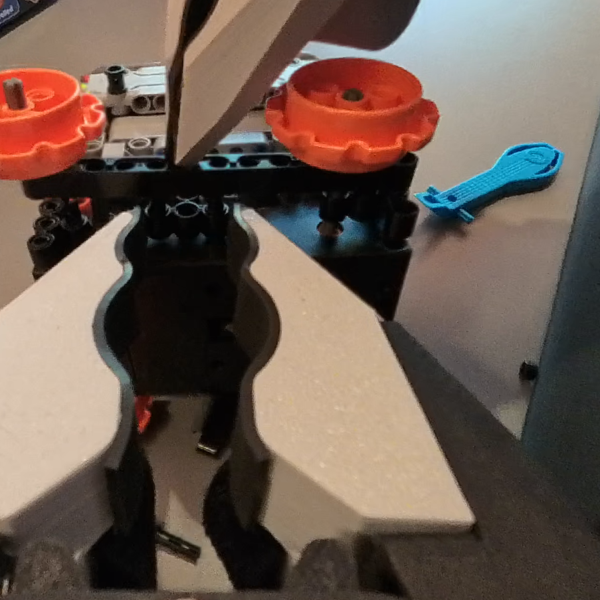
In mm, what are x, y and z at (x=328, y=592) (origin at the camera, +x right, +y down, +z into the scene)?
(2, 30, 60)

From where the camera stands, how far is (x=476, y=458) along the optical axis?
78mm

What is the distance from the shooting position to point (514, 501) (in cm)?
7.3

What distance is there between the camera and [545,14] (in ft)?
1.339

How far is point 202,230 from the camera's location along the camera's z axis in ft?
0.484

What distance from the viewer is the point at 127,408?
7.4 cm

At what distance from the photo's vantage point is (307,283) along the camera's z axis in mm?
105

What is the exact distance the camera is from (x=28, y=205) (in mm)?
274

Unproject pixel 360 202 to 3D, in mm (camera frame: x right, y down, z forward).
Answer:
(14, -27, 152)

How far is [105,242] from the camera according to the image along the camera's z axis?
0.108 metres

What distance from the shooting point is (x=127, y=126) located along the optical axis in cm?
16.6
